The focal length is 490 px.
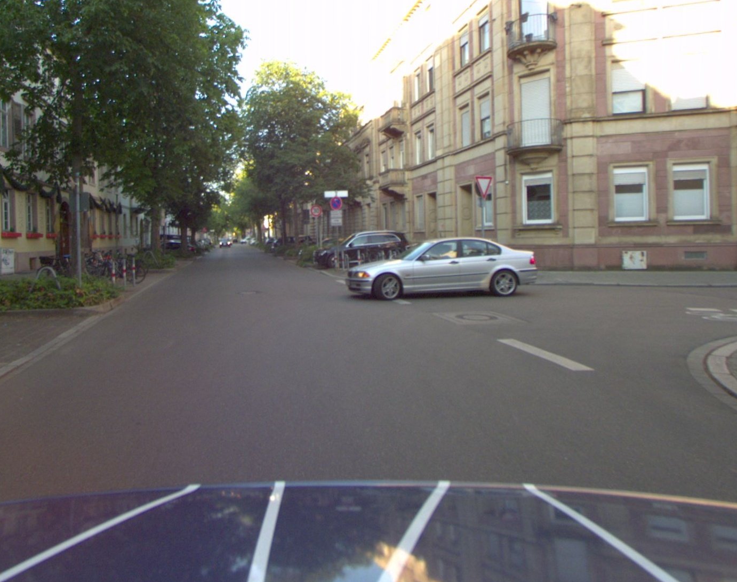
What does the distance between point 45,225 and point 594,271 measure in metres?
23.9

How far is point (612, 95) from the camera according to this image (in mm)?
17349

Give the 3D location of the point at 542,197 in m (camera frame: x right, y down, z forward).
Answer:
(7.23, -4.13, 22.44)

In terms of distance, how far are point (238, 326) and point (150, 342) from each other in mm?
1695

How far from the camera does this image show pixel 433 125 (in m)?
25.4

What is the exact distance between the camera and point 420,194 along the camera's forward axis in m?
27.4

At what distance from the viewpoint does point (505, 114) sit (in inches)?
737

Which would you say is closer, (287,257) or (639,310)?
(639,310)

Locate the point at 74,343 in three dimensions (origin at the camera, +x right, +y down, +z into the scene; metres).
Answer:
(-4.91, 0.90, 7.46)

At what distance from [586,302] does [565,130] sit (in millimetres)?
8262

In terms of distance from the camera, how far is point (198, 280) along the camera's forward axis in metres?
18.3

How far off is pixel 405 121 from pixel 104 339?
23.8 meters

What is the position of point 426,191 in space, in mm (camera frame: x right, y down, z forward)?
(2843, -5405, 26516)

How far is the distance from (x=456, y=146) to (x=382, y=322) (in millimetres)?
16093

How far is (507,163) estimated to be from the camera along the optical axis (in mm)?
18996

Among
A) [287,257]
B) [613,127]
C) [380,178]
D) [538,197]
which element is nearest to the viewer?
[613,127]

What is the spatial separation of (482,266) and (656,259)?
903cm

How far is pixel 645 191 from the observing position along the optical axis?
17.9 m

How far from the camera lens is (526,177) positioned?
61.0 ft

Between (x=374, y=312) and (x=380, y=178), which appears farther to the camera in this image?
(x=380, y=178)

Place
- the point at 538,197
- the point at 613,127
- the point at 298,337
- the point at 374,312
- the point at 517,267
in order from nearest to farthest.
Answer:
the point at 298,337 < the point at 374,312 < the point at 517,267 < the point at 613,127 < the point at 538,197

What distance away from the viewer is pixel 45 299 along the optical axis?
9176 millimetres
